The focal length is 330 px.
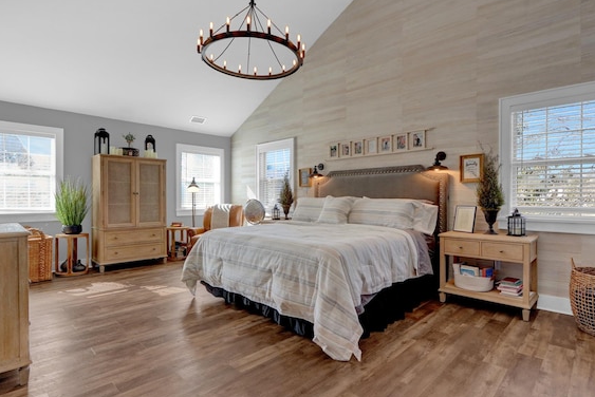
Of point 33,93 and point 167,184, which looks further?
point 167,184

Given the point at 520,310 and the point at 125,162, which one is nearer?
the point at 520,310

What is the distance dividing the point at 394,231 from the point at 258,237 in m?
1.33

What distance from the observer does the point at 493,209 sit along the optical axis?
320 centimetres

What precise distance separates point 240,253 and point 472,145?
2.77m

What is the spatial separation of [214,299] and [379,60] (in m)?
3.68

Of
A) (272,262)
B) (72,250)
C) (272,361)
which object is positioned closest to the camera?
(272,361)

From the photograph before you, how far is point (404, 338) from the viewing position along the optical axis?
2.52m

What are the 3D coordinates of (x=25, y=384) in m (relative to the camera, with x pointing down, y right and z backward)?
(1.07, -1.56, -1.92)

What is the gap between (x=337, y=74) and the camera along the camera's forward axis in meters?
4.97

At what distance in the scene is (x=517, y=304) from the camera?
289cm

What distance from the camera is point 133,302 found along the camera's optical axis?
339cm

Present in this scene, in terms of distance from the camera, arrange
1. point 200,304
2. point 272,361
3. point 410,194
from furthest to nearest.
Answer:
1. point 410,194
2. point 200,304
3. point 272,361

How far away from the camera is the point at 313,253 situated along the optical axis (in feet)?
7.95

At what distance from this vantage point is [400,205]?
3632mm

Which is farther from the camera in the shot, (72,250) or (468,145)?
(72,250)

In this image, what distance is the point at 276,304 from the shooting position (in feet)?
8.62

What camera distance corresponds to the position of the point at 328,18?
4.93m

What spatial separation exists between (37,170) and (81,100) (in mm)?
1192

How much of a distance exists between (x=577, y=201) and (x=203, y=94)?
518 centimetres

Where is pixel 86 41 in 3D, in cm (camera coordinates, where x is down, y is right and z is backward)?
(-188, -253, -396)

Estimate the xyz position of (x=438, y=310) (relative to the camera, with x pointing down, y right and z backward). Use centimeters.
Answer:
(109, 136, -316)

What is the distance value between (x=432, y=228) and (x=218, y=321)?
7.95 ft
